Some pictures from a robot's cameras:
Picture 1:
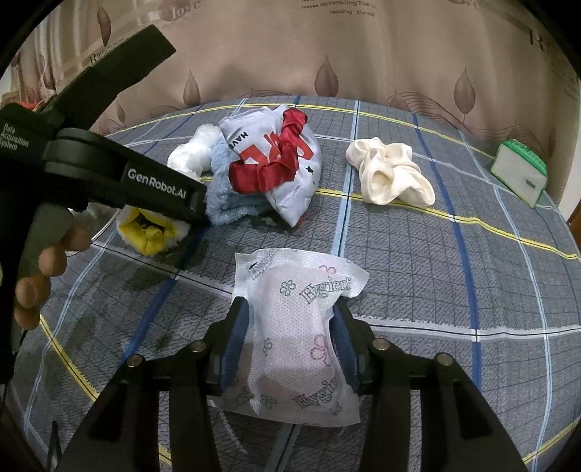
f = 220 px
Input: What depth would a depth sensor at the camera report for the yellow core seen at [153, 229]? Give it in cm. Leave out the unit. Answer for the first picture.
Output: 14.0
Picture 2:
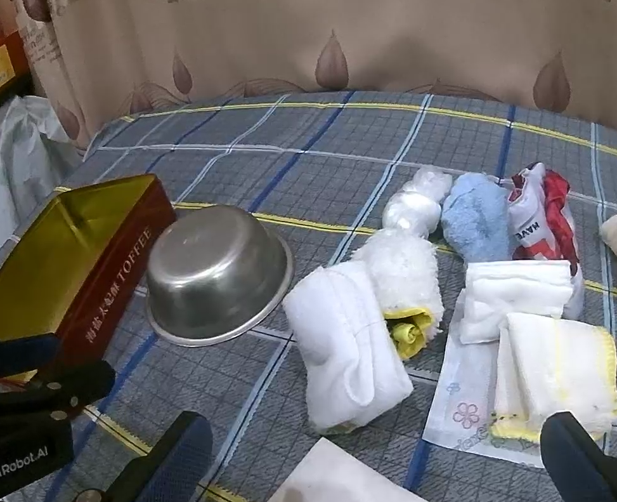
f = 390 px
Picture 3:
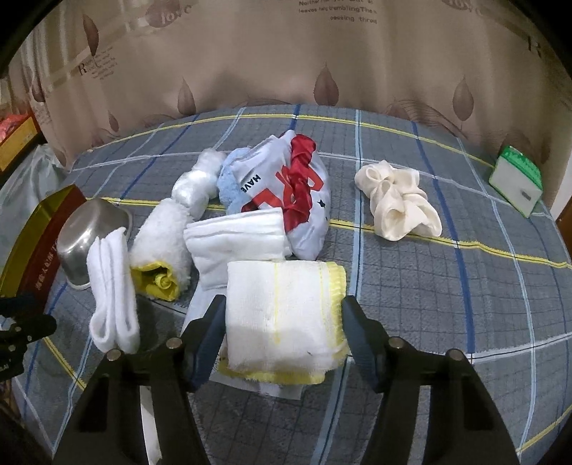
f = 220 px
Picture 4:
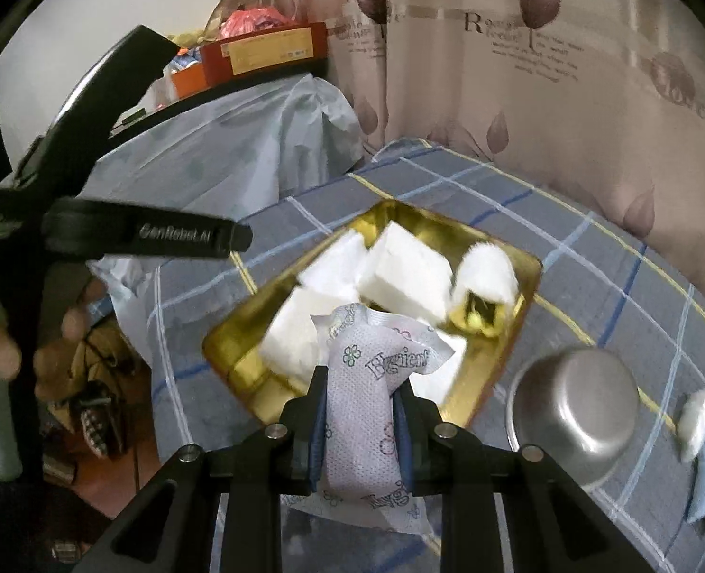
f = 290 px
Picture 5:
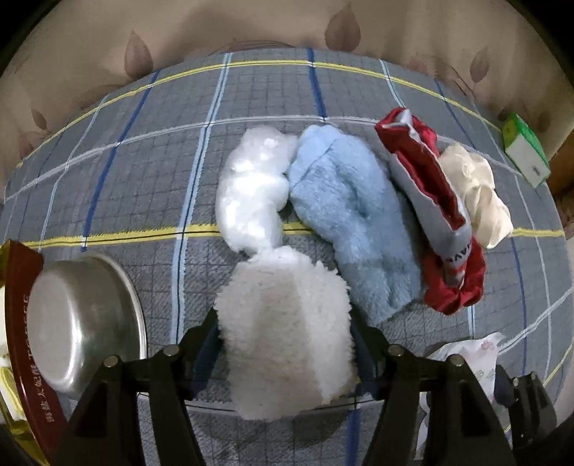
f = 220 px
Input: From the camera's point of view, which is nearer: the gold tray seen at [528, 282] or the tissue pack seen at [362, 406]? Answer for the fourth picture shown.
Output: tissue pack
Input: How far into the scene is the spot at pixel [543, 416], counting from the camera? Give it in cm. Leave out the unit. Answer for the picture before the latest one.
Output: 14.9
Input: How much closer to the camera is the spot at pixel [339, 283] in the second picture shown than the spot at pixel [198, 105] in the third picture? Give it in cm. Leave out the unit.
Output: 17.1
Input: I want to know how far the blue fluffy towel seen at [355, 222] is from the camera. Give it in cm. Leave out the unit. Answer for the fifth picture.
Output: 11.0
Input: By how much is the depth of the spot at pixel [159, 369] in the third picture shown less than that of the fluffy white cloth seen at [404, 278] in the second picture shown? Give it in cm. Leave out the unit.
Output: 15.6
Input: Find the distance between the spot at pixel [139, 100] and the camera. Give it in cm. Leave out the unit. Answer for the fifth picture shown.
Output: 18.9
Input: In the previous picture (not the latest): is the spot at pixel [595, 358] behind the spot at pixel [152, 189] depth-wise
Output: nope
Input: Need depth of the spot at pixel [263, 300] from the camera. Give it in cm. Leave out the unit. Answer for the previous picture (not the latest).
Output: 22.7
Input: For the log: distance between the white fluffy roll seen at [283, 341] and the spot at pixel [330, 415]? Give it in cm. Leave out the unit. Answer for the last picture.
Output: 6.9
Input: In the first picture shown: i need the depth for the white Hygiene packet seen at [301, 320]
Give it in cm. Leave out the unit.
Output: 9.7
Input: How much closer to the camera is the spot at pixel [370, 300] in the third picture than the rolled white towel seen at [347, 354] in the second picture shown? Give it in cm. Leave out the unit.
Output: 3.2
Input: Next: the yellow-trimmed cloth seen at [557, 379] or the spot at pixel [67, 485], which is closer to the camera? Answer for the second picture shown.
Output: yellow-trimmed cloth seen at [557, 379]
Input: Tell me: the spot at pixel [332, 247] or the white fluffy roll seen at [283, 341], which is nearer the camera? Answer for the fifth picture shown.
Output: white fluffy roll seen at [283, 341]
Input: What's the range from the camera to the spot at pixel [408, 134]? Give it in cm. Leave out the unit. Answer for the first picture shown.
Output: 27.0
